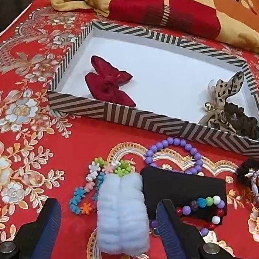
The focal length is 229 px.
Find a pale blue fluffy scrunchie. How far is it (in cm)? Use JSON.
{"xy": [121, 215], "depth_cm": 20.0}
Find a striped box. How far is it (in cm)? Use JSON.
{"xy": [147, 119], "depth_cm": 28.0}
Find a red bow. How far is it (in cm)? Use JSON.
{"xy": [108, 85], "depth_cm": 30.6}
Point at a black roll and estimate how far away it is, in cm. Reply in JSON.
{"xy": [183, 191], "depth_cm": 22.6}
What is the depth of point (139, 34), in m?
0.404
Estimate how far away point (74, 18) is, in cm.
47.6
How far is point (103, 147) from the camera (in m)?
0.283
